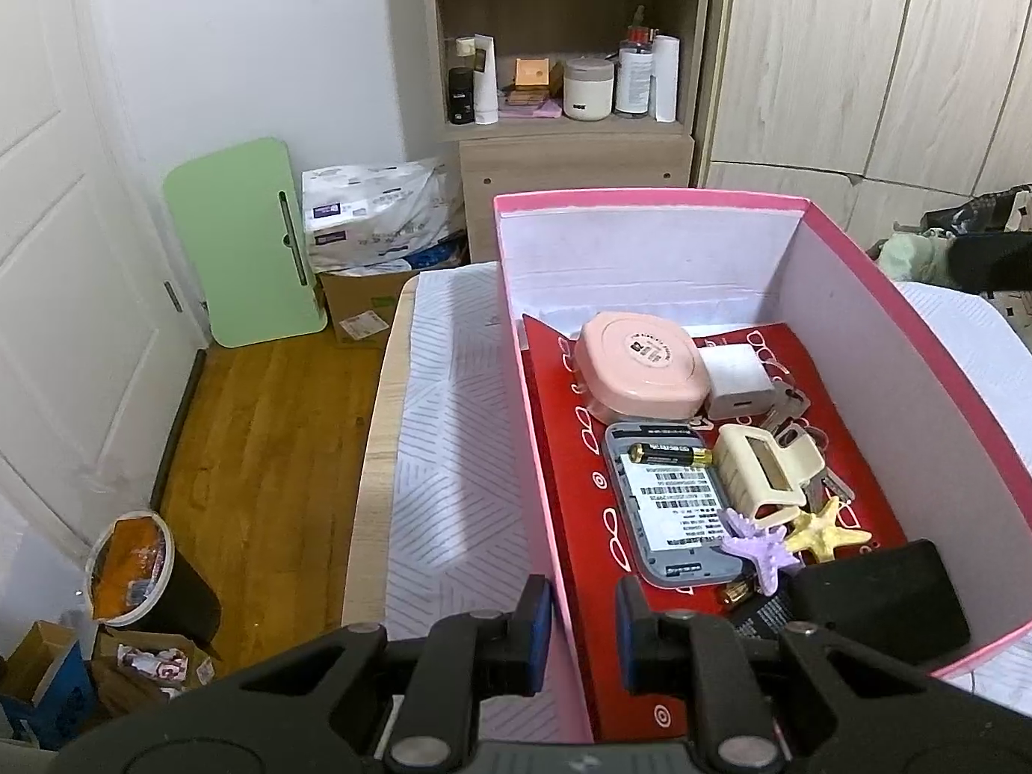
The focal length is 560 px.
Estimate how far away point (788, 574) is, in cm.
25.5
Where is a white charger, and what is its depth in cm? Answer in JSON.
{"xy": [736, 379], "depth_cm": 33.2}
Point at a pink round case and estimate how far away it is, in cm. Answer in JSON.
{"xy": [639, 365], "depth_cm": 31.5}
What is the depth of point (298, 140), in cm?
108.1
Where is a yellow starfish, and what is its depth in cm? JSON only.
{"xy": [827, 529], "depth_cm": 27.3}
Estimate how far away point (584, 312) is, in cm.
36.4
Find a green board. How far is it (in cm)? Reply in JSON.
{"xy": [244, 237], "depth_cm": 117.2}
